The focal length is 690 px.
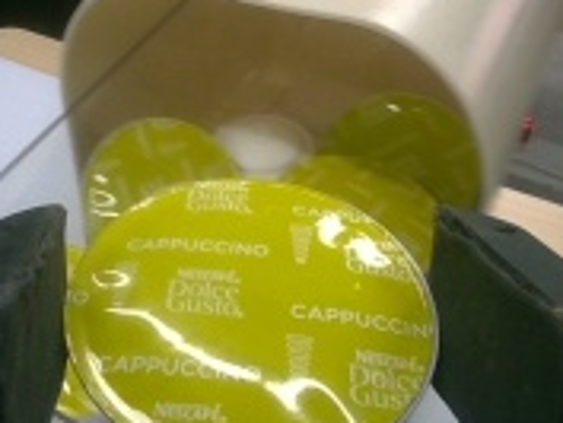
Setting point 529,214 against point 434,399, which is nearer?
point 434,399

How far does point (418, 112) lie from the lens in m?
0.23

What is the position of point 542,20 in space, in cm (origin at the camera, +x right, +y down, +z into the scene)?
(8.3, -6.2, 23.5)

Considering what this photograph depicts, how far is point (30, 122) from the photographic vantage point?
0.49 metres

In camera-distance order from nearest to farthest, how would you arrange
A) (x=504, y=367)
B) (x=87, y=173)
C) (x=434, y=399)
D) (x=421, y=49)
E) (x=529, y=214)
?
(x=504, y=367) < (x=421, y=49) < (x=87, y=173) < (x=434, y=399) < (x=529, y=214)

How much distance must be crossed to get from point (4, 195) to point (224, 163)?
7.0 centimetres

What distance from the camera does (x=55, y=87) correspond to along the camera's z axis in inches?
20.92

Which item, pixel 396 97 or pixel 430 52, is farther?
pixel 396 97

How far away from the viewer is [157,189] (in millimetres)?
213

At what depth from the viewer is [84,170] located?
0.700 feet

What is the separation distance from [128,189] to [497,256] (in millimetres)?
145

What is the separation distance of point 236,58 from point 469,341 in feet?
0.72

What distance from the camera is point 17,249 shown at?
83mm

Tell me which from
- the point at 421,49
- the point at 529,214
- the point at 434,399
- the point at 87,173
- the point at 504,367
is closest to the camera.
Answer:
the point at 504,367

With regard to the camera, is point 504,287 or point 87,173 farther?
point 87,173

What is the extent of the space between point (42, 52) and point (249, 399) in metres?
0.56

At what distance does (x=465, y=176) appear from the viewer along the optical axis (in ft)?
0.74

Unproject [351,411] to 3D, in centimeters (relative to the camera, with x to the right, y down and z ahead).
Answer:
(0.8, 2.3, 8.3)

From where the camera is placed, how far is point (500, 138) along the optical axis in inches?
6.89

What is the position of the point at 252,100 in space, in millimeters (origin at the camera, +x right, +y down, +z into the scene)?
(-13, -47, 294)

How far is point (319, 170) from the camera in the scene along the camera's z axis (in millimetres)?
221

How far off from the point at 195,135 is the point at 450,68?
9.2cm

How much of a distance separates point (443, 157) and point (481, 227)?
0.436 ft
